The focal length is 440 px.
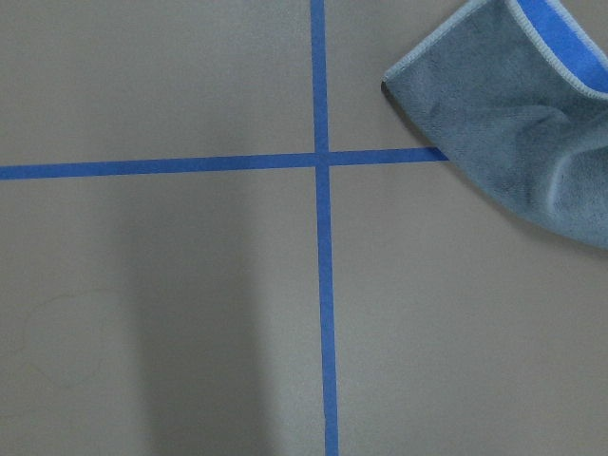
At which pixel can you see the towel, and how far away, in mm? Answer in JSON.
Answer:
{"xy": [518, 113], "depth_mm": 301}

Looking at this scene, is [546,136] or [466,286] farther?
[466,286]

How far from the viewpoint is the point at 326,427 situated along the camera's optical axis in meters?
0.328

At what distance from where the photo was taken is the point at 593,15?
0.312 meters

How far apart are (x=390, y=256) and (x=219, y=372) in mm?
153

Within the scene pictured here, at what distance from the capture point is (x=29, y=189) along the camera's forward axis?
0.323 metres

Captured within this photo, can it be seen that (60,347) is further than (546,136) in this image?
Yes

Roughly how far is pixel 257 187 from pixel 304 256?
0.200 feet

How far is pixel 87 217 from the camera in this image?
32.3 centimetres

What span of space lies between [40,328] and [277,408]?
188 millimetres

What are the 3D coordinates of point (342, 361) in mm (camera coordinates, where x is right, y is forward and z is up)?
(28, 325, -100)

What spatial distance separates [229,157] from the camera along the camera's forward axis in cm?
31.8

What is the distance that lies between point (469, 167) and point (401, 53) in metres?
0.095

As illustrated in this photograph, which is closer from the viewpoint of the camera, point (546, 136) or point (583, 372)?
point (546, 136)

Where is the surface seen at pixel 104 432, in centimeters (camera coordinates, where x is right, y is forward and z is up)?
(-15.2, 33.2, -15.6)

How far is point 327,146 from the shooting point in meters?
0.317

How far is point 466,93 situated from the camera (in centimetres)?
31.2

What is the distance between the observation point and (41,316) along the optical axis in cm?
32.8
